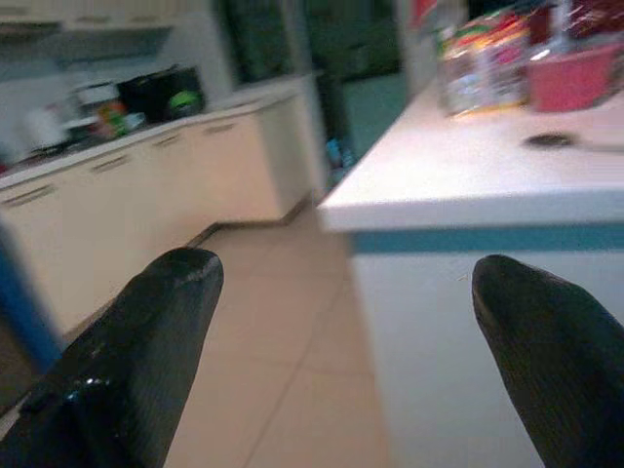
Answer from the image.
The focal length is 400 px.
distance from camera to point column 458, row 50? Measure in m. The depth is 0.717 m.
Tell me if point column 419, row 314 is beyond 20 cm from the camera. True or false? true
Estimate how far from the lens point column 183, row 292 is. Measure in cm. Somewhere near 7.9 cm.
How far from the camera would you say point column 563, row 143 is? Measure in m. Somewhere near 0.491 m.
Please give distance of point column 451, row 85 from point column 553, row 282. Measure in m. Approximately 0.737 m.
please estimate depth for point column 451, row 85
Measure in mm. 730 mm, roughly.
